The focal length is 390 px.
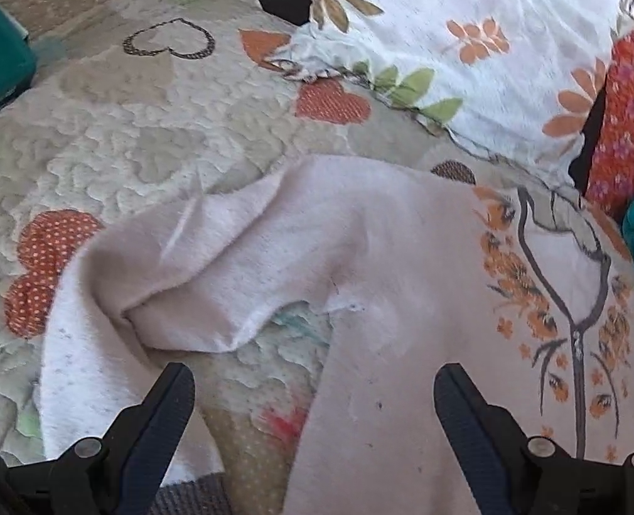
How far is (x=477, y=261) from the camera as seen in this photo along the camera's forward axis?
0.32 metres

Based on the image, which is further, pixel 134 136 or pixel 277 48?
pixel 277 48

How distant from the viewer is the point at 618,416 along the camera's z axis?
267 millimetres

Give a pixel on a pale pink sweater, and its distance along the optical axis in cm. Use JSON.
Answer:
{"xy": [383, 283], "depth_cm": 27.5}

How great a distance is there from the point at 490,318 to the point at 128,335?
258mm

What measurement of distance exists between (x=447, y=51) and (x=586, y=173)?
335 millimetres

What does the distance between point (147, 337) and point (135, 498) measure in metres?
0.14

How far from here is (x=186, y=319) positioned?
210mm

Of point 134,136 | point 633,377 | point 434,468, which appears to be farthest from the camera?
point 633,377

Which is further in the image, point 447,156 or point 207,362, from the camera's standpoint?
point 447,156

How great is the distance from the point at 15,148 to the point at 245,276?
213 millimetres

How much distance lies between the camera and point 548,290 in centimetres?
32.7

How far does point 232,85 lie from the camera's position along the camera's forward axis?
35.9 centimetres

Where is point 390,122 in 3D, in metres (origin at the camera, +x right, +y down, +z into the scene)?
(0.083, -0.152, 0.412)

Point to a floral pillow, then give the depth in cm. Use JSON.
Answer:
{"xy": [457, 0], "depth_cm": 36.5}

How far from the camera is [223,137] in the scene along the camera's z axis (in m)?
0.31

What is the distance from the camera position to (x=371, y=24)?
1.307 ft

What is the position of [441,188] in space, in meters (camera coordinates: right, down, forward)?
(0.122, -0.068, 0.361)

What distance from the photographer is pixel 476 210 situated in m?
0.35
